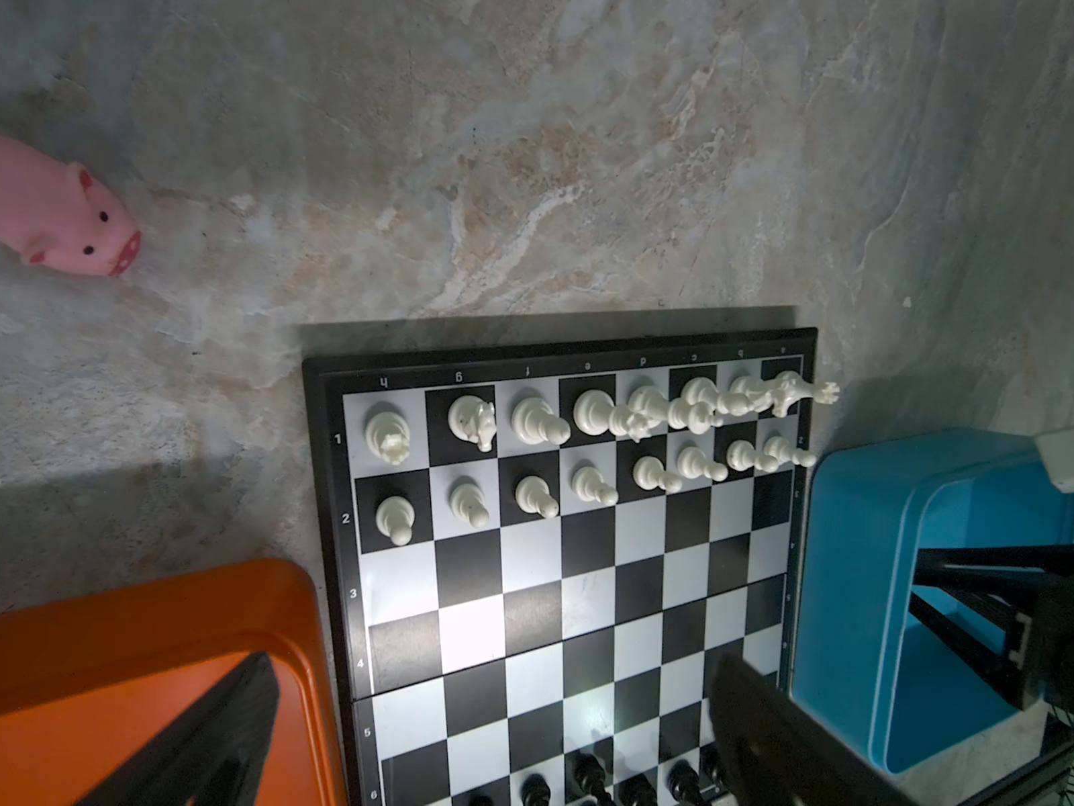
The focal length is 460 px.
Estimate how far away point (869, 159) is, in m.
0.28
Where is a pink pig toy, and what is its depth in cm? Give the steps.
Position in the image: (38, 203)
Edge pixels: (8, 245), (41, 153)
Size in pixels = sqrt((41 - 8)**2 + (245 - 153)**2) = 98 px
True size ~ 2.8 cm
Depth = focal length * true size / size in pixels = 460 * 2.8 / 98 = 13.1 cm
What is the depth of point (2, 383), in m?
0.16
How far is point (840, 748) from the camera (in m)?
0.07
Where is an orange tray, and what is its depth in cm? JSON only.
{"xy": [7, 706], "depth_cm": 12.5}
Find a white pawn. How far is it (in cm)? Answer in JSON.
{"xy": [396, 513], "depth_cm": 18.7}
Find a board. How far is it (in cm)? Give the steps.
Position in the image: (534, 639)
Edge pixels: (559, 343), (584, 752)
Size in pixels = sqrt((584 - 559)**2 + (752 - 343)**2) = 410 px
True size ~ 21.0 cm
Depth = focal length * true size / size in pixels = 460 * 21.0 / 410 = 23.6 cm
